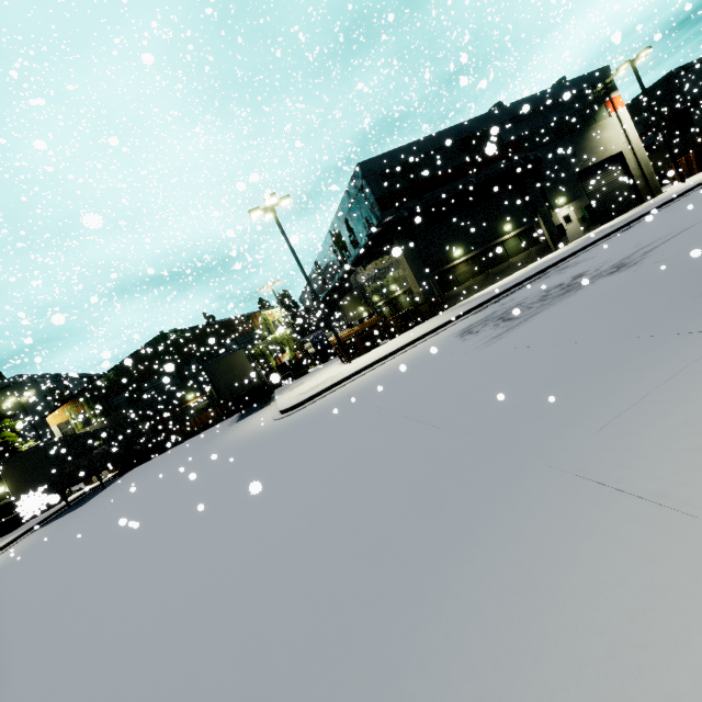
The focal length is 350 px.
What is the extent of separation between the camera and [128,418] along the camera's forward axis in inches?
1347

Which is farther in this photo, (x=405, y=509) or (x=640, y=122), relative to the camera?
(x=640, y=122)

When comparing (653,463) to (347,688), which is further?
(653,463)

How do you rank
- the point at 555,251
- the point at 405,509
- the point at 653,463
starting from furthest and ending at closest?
the point at 555,251, the point at 405,509, the point at 653,463

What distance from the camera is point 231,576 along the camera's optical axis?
434cm

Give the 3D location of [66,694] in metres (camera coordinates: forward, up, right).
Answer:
(3.68, -3.61, -2.99)

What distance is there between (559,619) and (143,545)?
26.5ft

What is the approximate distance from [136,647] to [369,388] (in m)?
8.46

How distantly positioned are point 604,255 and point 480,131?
15.9 meters

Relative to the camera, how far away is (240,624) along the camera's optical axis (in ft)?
11.1

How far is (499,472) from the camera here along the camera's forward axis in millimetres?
3678

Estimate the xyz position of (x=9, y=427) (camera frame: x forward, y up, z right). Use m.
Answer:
(31.58, -6.86, -30.74)

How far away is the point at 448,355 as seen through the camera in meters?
10.4

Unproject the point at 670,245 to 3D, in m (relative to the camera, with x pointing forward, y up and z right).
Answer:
(10.01, 3.02, 9.12)

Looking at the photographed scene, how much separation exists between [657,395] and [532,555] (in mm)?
2357

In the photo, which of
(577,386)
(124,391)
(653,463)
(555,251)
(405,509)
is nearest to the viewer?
(653,463)

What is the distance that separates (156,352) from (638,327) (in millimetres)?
38155

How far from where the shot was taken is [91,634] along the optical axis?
15.3ft

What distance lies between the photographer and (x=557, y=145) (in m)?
26.4

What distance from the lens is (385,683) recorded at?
2170 millimetres

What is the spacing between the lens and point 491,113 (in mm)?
24906

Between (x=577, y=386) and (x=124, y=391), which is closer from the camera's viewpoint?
(x=577, y=386)

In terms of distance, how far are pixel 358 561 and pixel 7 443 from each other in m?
39.5
